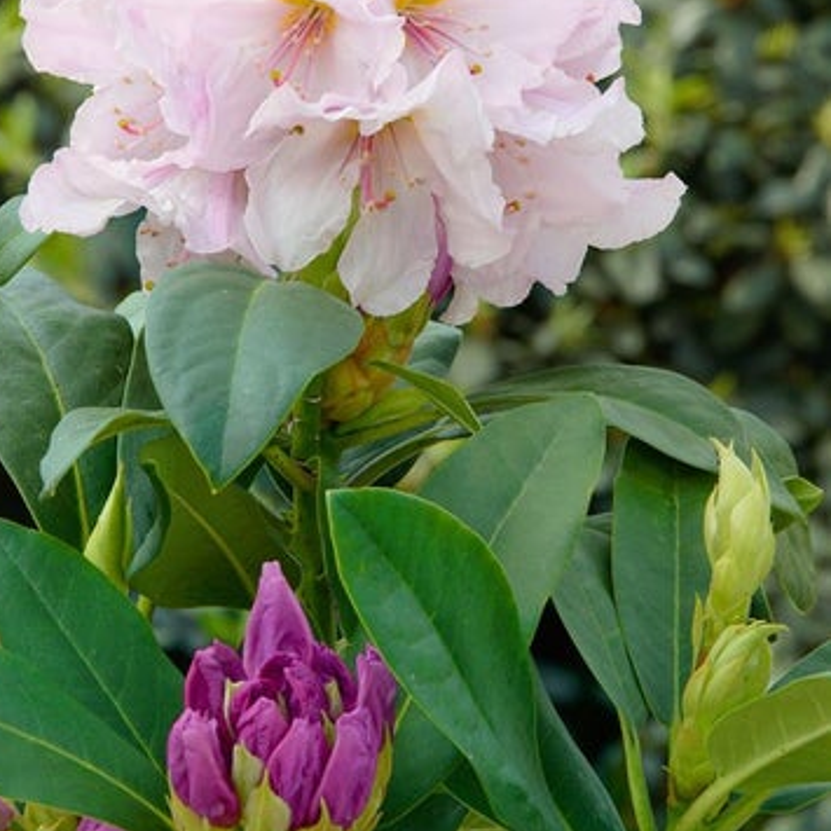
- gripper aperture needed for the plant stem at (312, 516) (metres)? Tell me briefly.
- The plant stem at (312, 516) has a width of 0.007 metres.
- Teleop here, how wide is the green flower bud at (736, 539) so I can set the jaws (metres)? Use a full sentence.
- To grasp the green flower bud at (736, 539), the gripper must open about 0.014 metres.
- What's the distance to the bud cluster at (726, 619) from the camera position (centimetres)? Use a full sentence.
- Along the camera's viewing axis, the bud cluster at (726, 619) is 81.6 centimetres out.
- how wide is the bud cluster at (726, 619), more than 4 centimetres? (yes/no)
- No
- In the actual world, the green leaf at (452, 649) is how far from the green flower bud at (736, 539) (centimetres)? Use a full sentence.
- The Euclidean distance from the green leaf at (452, 649) to the green flower bud at (736, 539) measures 6.8 centimetres.
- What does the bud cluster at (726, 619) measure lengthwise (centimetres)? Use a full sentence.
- The overall length of the bud cluster at (726, 619) works out to 7.3 centimetres.
